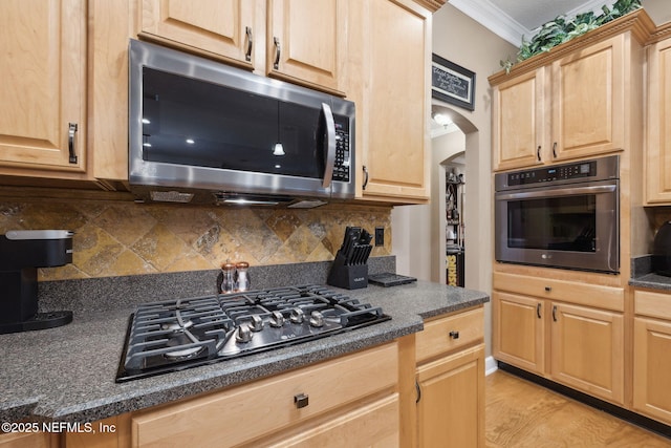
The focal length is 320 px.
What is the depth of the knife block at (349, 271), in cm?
156.3
